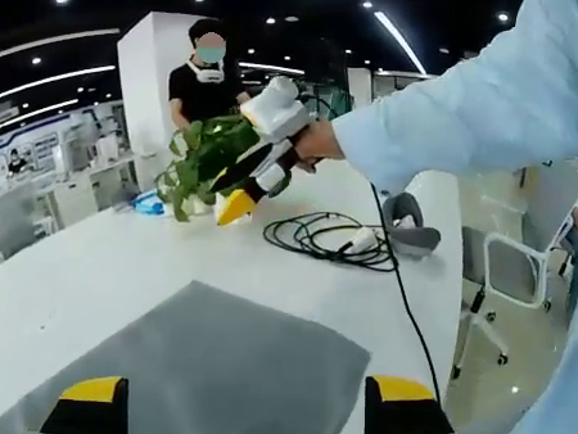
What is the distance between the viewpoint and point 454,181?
3.783ft

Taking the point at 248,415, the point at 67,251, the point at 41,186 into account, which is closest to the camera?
the point at 248,415

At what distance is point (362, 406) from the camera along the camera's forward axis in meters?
0.240

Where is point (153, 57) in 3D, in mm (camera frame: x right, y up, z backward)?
(-1540, 2027, -2605)

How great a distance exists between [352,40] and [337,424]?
593.0 cm

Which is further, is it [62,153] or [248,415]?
[62,153]

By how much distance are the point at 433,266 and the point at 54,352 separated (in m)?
0.721

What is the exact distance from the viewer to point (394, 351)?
0.313 m

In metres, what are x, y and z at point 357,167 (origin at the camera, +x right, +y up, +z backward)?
(0.087, 0.063, -0.333)

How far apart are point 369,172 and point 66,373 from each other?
0.504 metres

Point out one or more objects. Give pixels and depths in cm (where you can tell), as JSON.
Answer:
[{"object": "white table", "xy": [50, 292], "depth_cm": 42.3}, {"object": "black cable", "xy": [325, 238]}, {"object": "white chair", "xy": [524, 267]}, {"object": "green leafy plant", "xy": [194, 157], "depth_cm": 60.7}]

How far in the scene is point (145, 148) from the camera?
3.151 meters

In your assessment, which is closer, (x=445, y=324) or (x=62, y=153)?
(x=445, y=324)

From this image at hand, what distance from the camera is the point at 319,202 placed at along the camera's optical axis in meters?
0.842

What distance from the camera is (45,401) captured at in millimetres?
186

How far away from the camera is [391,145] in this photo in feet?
0.969

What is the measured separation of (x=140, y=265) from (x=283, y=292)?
0.328 m

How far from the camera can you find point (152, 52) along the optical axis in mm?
2586
